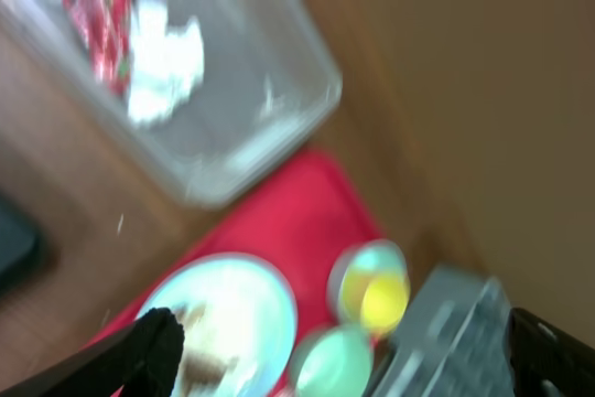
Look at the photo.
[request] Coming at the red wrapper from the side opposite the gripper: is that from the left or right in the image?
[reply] left
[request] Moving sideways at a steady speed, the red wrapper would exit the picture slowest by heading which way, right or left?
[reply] right
